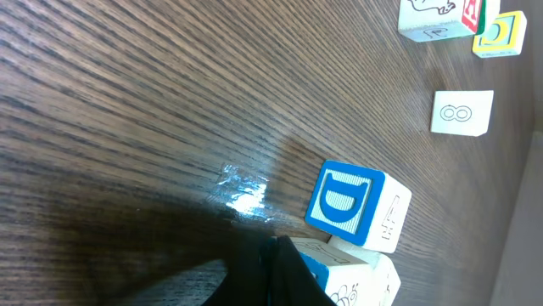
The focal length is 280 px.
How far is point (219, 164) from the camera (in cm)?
8.8
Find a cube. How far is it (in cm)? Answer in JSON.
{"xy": [359, 204], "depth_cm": 10.5}
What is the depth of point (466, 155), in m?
0.28
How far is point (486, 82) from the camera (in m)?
0.29
